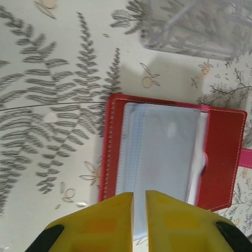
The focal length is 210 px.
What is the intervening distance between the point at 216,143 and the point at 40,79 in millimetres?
157

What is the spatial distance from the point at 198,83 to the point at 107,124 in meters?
0.093

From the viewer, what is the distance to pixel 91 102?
123 mm

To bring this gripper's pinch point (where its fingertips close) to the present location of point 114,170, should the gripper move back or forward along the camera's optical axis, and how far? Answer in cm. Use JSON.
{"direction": "forward", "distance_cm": 3.6}

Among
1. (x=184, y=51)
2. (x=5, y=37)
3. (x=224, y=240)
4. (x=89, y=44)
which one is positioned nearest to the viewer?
(x=224, y=240)

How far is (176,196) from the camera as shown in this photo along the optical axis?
159 millimetres

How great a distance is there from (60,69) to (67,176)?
0.061m

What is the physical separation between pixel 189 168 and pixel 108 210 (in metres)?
0.108

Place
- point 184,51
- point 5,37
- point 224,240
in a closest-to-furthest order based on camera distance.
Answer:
point 224,240 → point 5,37 → point 184,51

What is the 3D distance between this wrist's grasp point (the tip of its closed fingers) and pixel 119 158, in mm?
40

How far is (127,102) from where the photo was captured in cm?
12.8

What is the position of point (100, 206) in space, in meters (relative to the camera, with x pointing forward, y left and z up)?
(0.076, 0.010, -0.030)

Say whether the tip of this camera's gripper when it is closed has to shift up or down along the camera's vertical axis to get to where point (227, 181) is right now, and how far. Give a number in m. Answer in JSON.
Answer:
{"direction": "down", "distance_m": 0.023}

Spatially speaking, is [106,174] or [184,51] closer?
[106,174]

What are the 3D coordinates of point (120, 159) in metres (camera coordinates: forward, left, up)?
(0.129, 0.003, -0.021)

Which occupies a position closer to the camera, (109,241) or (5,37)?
(109,241)

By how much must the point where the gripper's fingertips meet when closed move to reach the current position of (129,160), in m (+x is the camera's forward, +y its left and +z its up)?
(0.038, 0.004, 0.013)

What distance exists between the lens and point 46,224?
12.0 centimetres

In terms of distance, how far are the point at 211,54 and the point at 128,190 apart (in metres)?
0.132

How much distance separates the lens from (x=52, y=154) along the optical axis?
11.6 cm

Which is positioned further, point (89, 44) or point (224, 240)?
point (89, 44)

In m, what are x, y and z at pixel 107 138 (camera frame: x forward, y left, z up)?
(0.125, 0.011, -0.008)

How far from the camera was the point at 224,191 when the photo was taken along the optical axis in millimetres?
205

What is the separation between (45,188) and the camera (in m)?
0.117

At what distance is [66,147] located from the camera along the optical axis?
119 mm

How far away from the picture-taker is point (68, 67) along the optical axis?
0.370 ft

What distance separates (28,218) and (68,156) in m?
0.039
